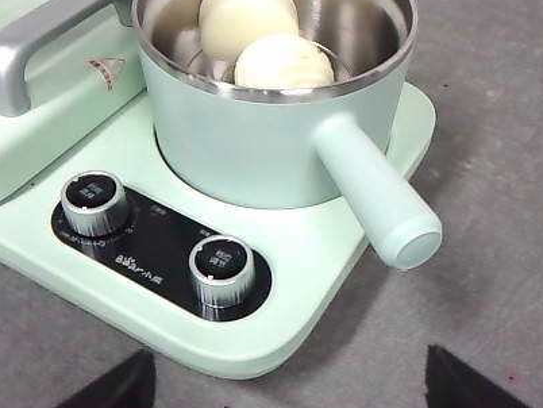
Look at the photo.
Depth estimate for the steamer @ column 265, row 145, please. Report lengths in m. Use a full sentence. The steamer @ column 265, row 145 lies at roughly 0.316m from the camera.
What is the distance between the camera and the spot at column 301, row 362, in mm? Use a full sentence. Relative to the camera, the spot at column 301, row 362 sits at a depth of 351mm.
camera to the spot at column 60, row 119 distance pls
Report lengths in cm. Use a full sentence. The camera sees the spot at column 60, row 119 at a depth of 36.8cm.
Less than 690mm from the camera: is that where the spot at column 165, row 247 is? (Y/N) Y
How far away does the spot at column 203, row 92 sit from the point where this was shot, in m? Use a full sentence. The spot at column 203, row 92 has a depth from the camera of 0.304m.
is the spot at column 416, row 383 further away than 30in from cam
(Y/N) N
